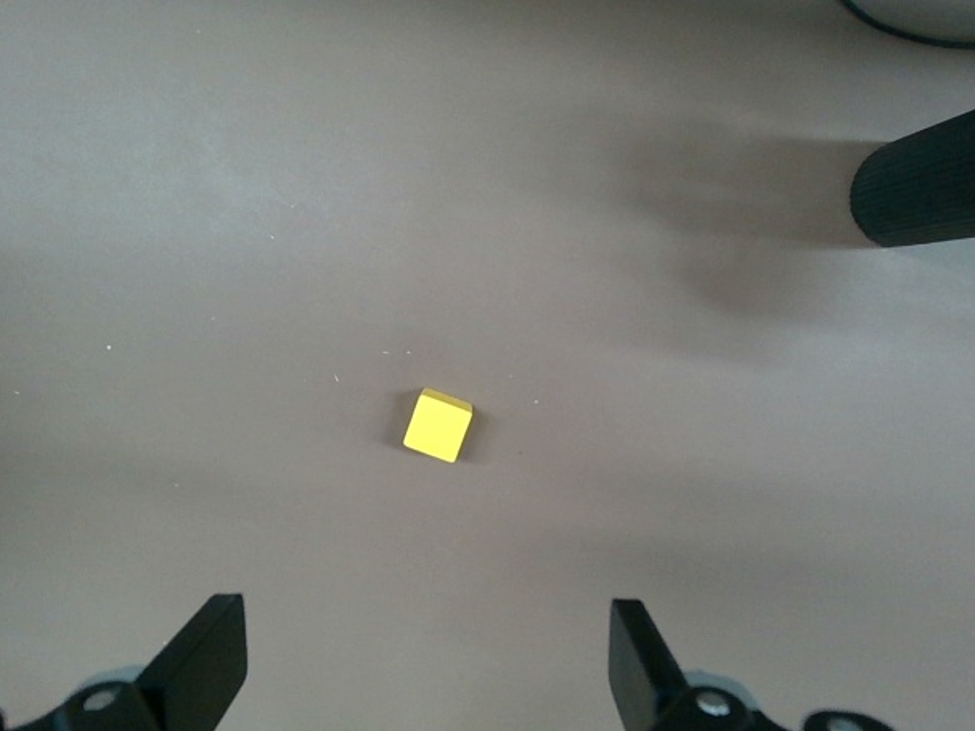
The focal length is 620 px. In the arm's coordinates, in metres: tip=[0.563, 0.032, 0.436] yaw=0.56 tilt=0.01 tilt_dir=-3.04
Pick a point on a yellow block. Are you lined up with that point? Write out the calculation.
Yellow block: at (440, 421)
Where the gripper would land: (461, 403)
Error right in the image ≈ -0.018 m
Error up in the image ≈ -0.014 m
Image right, in the arm's axes = (cos(yaw), sin(yaw)) = (cos(0.56), sin(0.56)) = (0.847, 0.531)
Image up, in the arm's axes = (-sin(yaw), cos(yaw)) = (-0.531, 0.847)
Move = error right × image right + error up × image up = -0.018 × (0.847, 0.531) + (-0.014) × (-0.531, 0.847) = (-0.008, -0.021) m
Target = tip + move = (0.563, 0.032) + (-0.008, -0.021) = (0.555, 0.011) m
Length of the move = √((-0.008)² + (-0.021)²) = 0.022 m
Lined up (within 0.02 m)? 0.022 ≥ 0.02, so no
